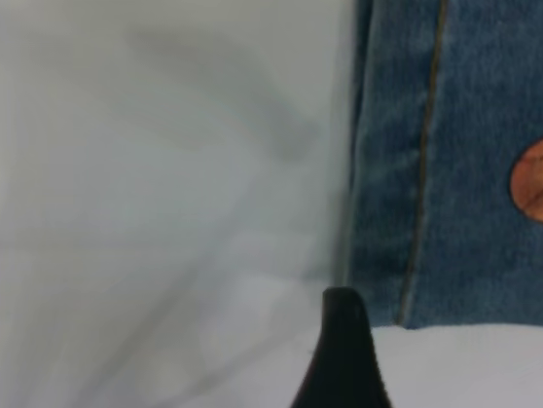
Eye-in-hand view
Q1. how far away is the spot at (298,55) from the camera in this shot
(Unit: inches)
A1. 5.5 inches.

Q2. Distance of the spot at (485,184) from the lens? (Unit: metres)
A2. 0.158 metres.

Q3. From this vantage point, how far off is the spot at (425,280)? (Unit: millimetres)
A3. 170 millimetres.

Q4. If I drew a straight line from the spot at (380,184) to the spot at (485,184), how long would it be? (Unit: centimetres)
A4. 2.7 centimetres.

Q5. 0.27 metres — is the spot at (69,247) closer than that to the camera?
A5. Yes.

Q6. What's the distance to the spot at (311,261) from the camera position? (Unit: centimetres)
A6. 17.3 centimetres.

